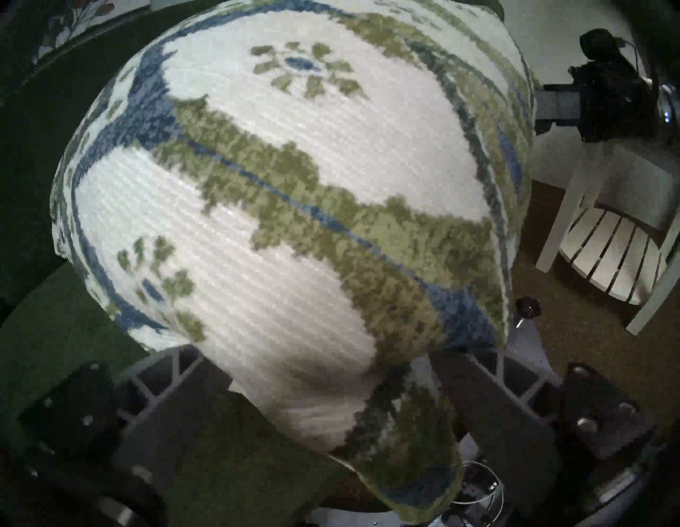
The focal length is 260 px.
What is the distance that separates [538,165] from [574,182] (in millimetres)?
745

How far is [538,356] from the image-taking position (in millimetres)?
558

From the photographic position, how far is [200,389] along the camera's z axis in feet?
0.251

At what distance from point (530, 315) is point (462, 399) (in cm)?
62.8

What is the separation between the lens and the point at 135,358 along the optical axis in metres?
0.208

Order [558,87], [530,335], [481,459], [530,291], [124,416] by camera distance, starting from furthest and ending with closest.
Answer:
[530,291]
[530,335]
[481,459]
[558,87]
[124,416]

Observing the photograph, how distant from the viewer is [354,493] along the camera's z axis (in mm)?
505

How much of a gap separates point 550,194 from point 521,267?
1.915ft

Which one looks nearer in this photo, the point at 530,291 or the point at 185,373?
the point at 185,373

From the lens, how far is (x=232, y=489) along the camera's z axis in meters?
0.179

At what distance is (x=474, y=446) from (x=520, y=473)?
0.555 m

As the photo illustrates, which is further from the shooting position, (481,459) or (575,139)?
(575,139)

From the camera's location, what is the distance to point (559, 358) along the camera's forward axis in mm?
628

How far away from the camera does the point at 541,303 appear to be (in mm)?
756

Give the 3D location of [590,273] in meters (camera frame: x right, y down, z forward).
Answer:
(0.779, 0.028, 0.676)

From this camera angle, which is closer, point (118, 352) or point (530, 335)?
point (118, 352)

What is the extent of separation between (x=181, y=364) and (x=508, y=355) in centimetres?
10.2

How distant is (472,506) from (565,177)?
1.484 meters

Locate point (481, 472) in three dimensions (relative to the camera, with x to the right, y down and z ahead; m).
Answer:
(0.256, 0.375, 0.391)

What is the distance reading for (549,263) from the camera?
0.802m

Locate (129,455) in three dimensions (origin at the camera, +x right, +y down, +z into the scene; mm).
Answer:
(-49, 45, 47)

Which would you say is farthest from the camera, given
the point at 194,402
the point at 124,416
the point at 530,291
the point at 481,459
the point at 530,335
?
the point at 530,291

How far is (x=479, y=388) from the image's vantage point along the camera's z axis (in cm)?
7.4
